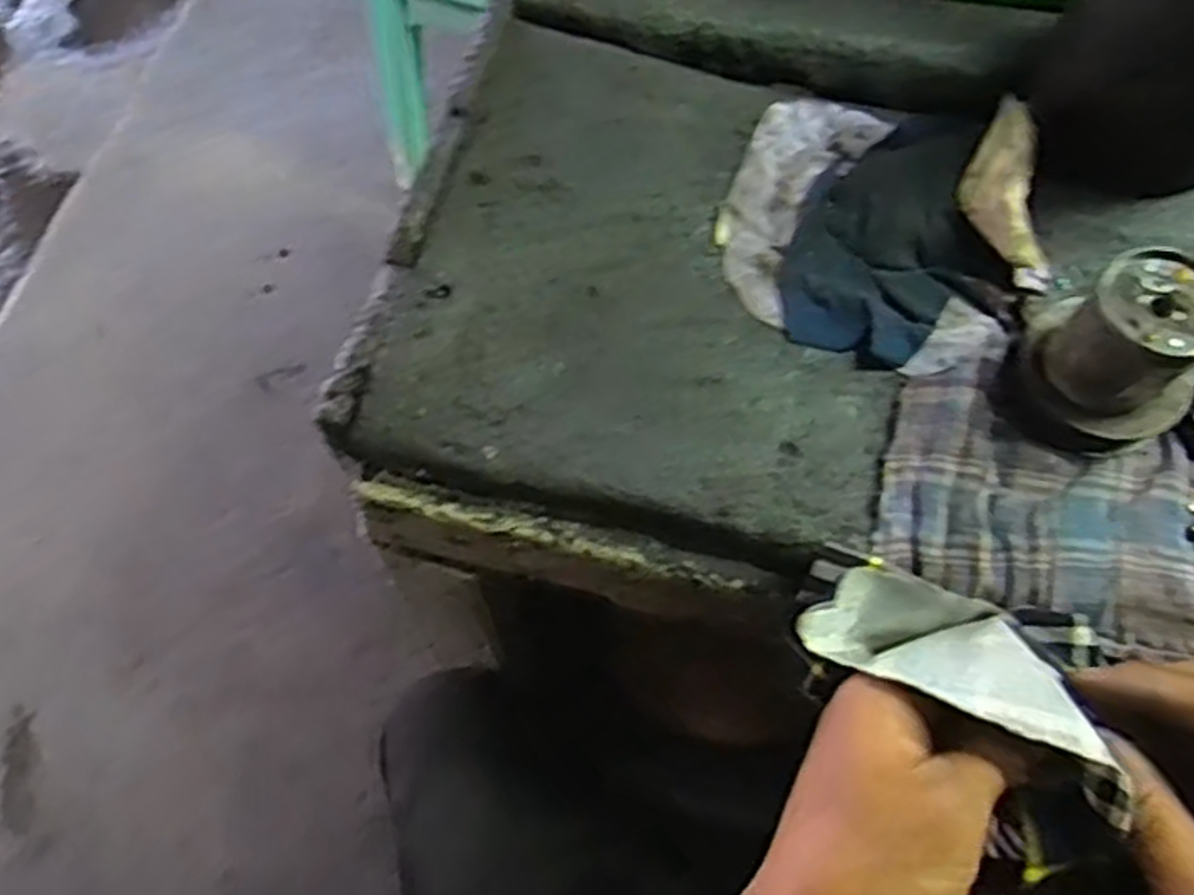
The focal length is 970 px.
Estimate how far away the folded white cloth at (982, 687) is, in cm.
36.0
